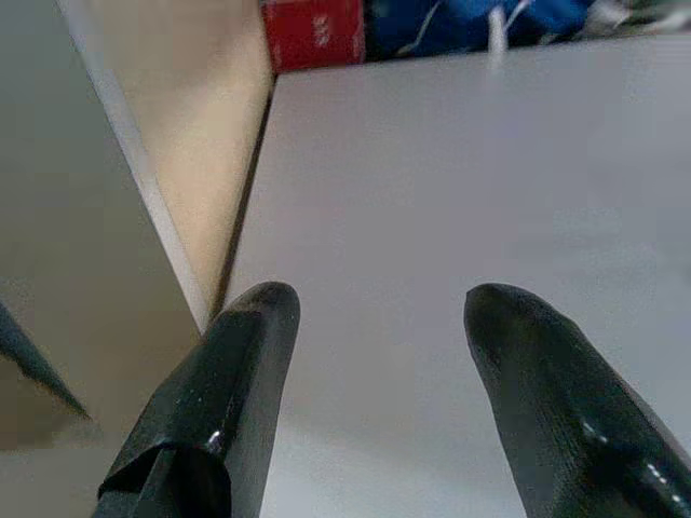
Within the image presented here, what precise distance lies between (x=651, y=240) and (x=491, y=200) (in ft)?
0.335

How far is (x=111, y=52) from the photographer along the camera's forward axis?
7.46 inches

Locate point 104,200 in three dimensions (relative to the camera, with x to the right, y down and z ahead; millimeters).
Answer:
(-112, -27, 203)

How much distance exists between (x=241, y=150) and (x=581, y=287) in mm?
296

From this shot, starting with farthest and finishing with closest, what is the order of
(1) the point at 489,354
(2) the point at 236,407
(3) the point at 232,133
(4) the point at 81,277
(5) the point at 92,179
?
1. (3) the point at 232,133
2. (4) the point at 81,277
3. (5) the point at 92,179
4. (1) the point at 489,354
5. (2) the point at 236,407

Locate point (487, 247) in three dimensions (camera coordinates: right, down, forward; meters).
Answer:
(0.087, -0.007, 0.276)

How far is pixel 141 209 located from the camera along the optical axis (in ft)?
0.679

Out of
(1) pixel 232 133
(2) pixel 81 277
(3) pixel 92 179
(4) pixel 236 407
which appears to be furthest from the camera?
(1) pixel 232 133

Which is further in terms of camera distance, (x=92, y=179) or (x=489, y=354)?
(x=92, y=179)

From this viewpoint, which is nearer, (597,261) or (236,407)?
(236,407)

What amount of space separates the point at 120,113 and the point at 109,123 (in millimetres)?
11

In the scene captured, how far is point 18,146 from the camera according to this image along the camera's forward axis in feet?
0.610

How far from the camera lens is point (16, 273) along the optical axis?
22.9 cm

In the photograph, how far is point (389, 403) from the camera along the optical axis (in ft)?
0.624

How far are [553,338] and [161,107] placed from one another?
0.231m

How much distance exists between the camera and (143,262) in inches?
8.90

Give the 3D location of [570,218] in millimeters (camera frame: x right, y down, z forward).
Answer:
(149, -27, 294)

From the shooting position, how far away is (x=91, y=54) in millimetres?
174

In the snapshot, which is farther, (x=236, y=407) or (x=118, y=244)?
(x=118, y=244)

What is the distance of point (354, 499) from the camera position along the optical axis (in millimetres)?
159

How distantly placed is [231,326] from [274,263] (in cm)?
21.2

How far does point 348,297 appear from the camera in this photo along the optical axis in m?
0.251

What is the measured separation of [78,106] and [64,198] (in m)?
0.047
